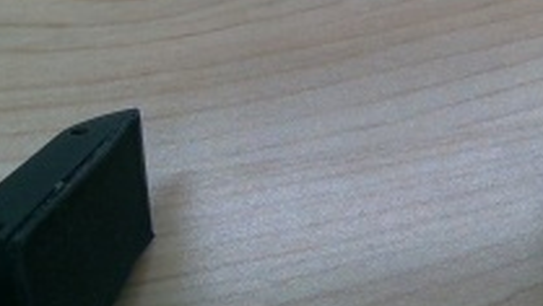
what's the real distance the spot at x=305, y=198 to the spot at x=216, y=42
[a] 13 centimeters
[b] 7 centimeters
[c] 4 centimeters
c
Estimate how far from the lens the spot at x=211, y=169 is.
[a] 12 centimeters
[b] 25 centimeters
[c] 5 centimeters
a
For this image, determine the depth of the spot at x=461, y=281.
[a] 56 centimeters
[b] 32 centimeters
[c] 18 centimeters
[d] 10 centimeters
d
Please tell me the depth of the spot at x=177, y=245 as seen from the camera.
[a] 5 centimeters
[b] 11 centimeters
b
What is the depth value of the spot at x=216, y=42?
[a] 3 centimeters
[b] 25 centimeters
[c] 13 centimeters
[d] 7 centimeters
c
Length of the straight line joining the spot at x=211, y=169 and the spot at x=461, y=281?
[a] 5 centimeters
[b] 1 centimeter
[c] 11 centimeters
[d] 2 centimeters
a
What is the distance between the camera and the spot at x=305, y=198?
[a] 30 centimeters
[b] 49 centimeters
[c] 11 centimeters
[d] 18 centimeters
c
